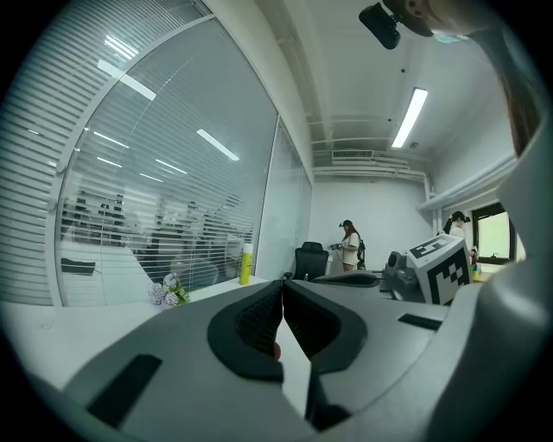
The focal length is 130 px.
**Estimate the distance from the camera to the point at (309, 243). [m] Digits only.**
1.99

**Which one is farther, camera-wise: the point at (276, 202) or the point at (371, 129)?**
point at (371, 129)

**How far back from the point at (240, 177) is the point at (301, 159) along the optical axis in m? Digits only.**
1.21

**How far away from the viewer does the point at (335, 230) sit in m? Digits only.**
2.91

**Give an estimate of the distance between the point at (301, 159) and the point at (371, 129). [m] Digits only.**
1.79

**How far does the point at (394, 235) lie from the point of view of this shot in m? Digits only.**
2.46

